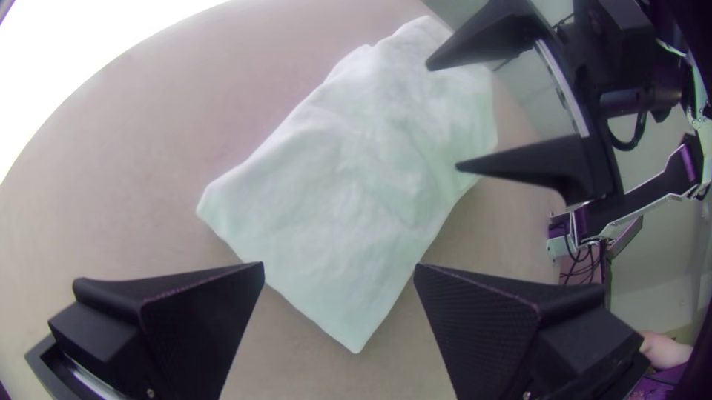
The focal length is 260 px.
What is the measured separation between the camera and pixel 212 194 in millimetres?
142

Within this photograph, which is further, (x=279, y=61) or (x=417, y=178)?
(x=279, y=61)

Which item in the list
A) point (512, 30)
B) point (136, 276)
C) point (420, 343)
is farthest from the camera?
point (420, 343)

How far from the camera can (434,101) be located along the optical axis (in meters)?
0.203

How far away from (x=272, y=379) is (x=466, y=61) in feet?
0.919

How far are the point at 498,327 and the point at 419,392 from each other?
220mm

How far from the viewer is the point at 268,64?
232 millimetres

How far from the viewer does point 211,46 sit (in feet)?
0.693

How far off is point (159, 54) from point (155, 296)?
0.270m

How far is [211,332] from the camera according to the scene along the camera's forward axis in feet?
0.213

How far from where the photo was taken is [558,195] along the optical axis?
473 millimetres

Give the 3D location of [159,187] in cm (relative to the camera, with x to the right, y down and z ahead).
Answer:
(-13.8, -1.4, 16.4)

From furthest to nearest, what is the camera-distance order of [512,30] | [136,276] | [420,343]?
[420,343]
[136,276]
[512,30]

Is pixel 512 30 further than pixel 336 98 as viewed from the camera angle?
No

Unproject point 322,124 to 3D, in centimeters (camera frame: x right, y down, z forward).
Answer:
(-1.1, -5.8, 17.6)

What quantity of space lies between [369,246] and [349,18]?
0.343 m

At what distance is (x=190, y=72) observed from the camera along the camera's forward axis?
0.643 feet

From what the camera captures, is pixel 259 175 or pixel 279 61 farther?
pixel 279 61

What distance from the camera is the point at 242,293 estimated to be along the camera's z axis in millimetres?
89

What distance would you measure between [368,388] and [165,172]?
250 millimetres

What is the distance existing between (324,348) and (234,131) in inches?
7.67

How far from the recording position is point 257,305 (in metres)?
0.172

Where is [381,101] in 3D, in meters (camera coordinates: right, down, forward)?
(0.034, -0.081, 0.187)
